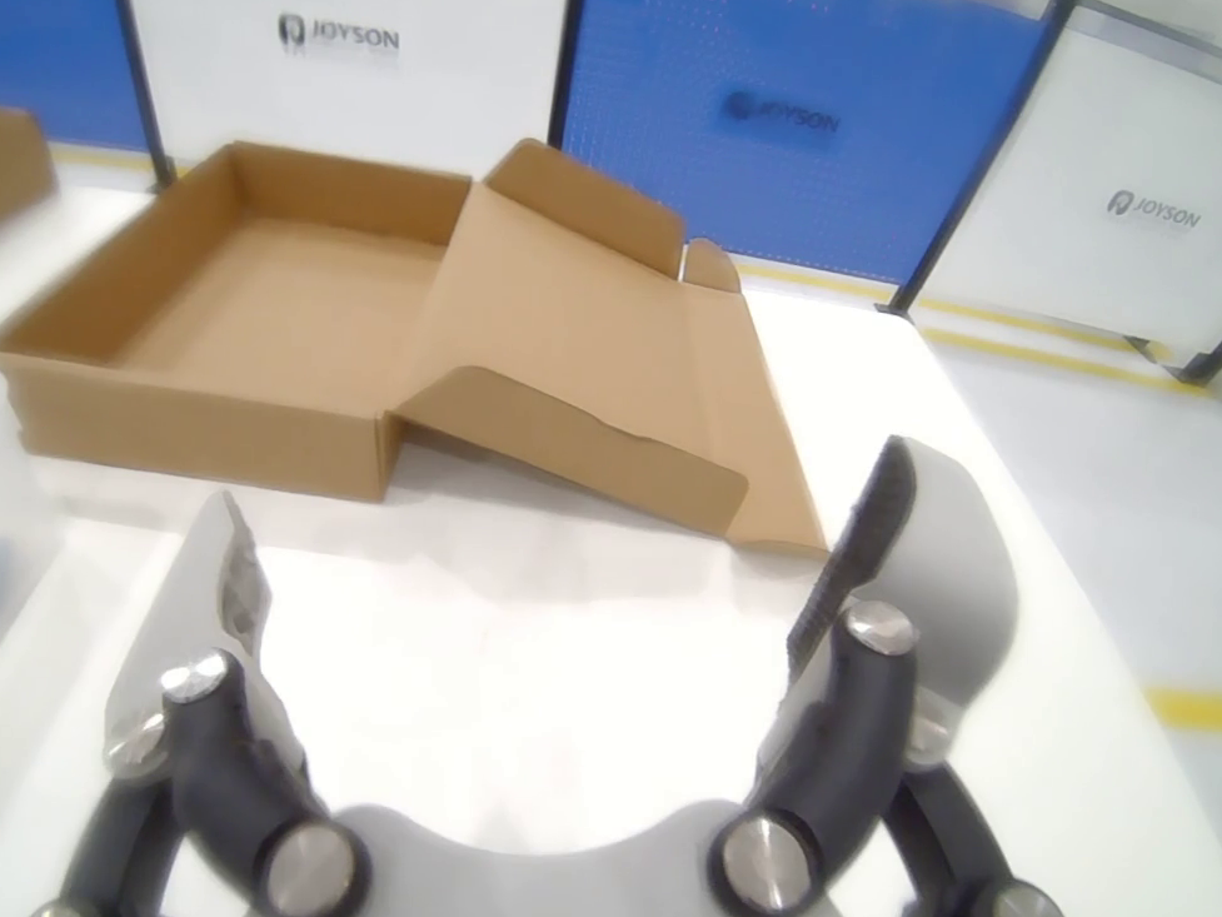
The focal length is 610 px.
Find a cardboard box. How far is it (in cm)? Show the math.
Location: (285, 309)
Endpoints: (73, 275), (762, 358)
Span in pixels = √((762 - 73)² + (358 - 275)²) = 694 px
Real span ≈ 49.1 cm
Distance = focal length × real span / span in pixels = 610 × 49.1 / 694 = 43.2 cm
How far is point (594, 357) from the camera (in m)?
0.408
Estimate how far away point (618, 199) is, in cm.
52.6
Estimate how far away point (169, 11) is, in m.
1.947
